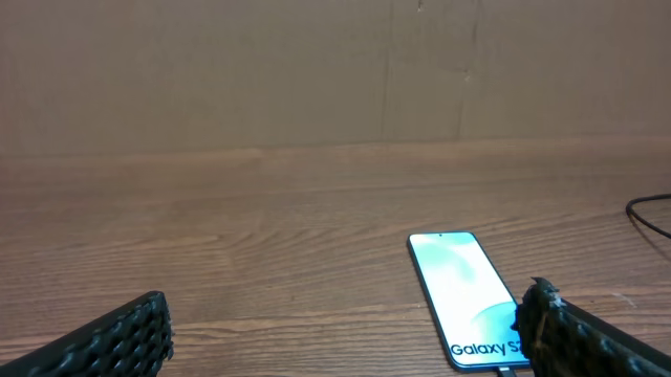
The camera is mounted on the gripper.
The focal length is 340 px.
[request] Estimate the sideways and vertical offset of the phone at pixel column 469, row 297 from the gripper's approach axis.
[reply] right by 12 cm, down by 15 cm
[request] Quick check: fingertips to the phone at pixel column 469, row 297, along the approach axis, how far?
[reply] 16 cm
